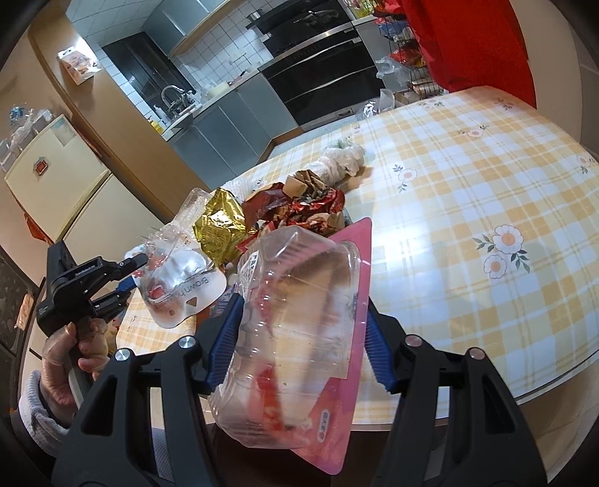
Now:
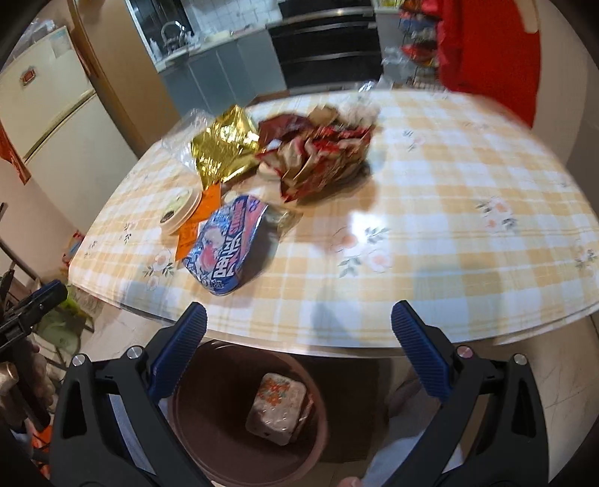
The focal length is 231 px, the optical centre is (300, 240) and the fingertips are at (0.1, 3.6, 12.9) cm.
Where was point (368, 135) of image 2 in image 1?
[342, 196]
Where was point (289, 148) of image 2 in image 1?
[265, 233]
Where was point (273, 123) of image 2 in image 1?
[252, 204]
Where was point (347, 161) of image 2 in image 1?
[324, 233]
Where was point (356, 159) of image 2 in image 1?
[331, 230]
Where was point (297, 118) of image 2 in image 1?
[270, 197]
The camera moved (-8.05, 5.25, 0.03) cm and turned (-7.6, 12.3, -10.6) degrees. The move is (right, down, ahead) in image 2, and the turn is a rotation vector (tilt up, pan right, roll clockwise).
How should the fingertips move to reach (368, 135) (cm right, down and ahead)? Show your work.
Match in image 1: (342, 196)
Lens distortion: too large to triangulate
Depth by eye ≈ 25.5 cm
Right of the camera ≈ 8.5 cm
Down from the camera ≈ -12.9 cm
Offset = (right, down, depth) − fingertips = (8.5, -12.9, 25.5) − (0.1, 3.6, 12.9) = (8.4, -16.5, 12.6) cm
Would the fingertips close on that exact spot? no
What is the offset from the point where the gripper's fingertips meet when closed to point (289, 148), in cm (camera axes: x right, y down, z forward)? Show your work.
Match in image 1: (265, 233)
Lens distortion: small
Corrected for the turn = (265, 233) rotated by (7.6, -12.3, 10.6) degrees = (216, 189)
Parallax in x = 216 − 289 = -73 px
Pixels from centre = 216 − 300 = -84 px
Depth = (focal length × move right − pixels from centre × move ahead) / parallax = (231 × (-8.05) − (-84) × 0.03) / (-73) = (-1859.55 − (-2.52)) / (-73) = -1857.03 / (-73) = 25.4 cm
Right of the camera ≈ -1.2 cm
Down from the camera ≈ -10.7 cm
Offset = (right, down, depth) − fingertips = (-1.2, -10.7, 25.4) − (0.1, 3.6, 12.9) = (-1.3, -14.3, 12.5) cm
Would the fingertips close on that exact spot? no
